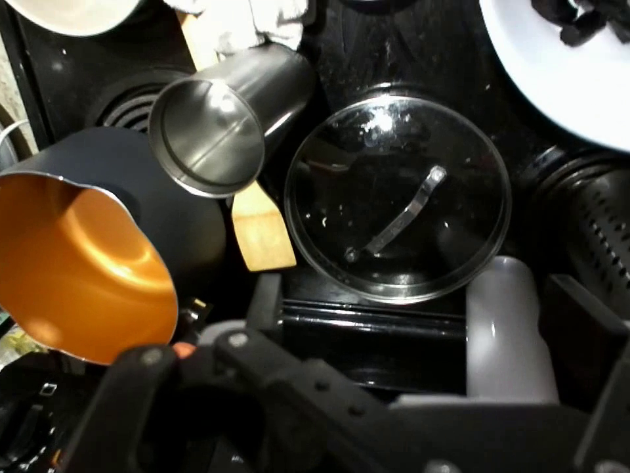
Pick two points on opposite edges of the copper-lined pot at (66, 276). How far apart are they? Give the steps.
Physical span ≈ 19.1 cm
Opposite edges: (13, 166), (176, 319)
Span in pixels = √((176 - 13)² + (319 - 166)²) = 224 px
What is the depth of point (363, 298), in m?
0.57
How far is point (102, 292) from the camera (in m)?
0.59
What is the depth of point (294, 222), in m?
0.52
